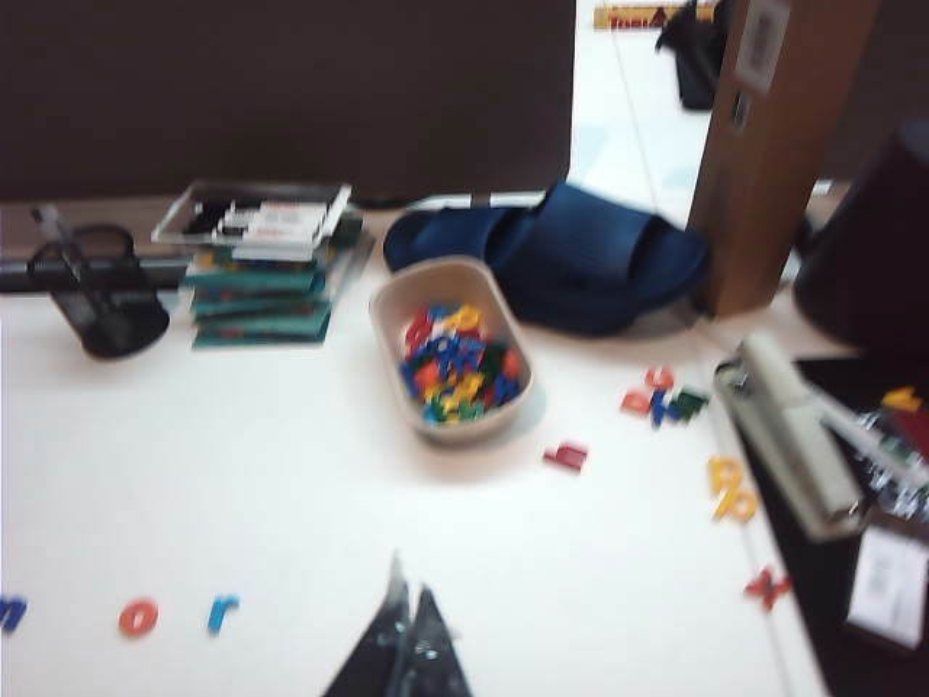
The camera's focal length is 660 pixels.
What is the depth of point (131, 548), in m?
0.498
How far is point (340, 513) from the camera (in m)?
0.507
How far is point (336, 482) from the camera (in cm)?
52.6
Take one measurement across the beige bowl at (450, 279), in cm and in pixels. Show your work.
Actual size ≈ 11.5 cm
Edge pixels: (387, 371), (517, 328)
Size in the image = √((517 − 387)² + (371 − 328)²) = 137 px
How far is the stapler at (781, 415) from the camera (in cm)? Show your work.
Actual size ≈ 15.2 cm
Edge pixels: (740, 348), (854, 534)
Size in the image = √((854 − 740)² + (534 − 348)²) = 218 px
Distance from the camera = focal length × actual size / size in the image = 660 × 15.2 / 218 = 46.0 cm
